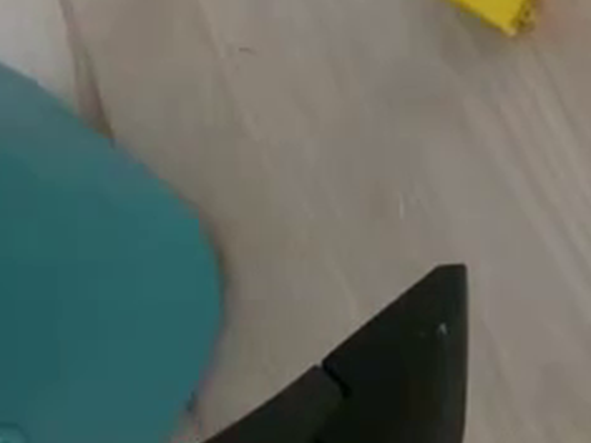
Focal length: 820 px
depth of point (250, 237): 10.3 in
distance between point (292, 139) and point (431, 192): 2.0 in
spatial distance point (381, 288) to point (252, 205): 2.0 in
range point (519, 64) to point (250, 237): 3.9 in
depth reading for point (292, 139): 10.2 in
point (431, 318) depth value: 3.3 in
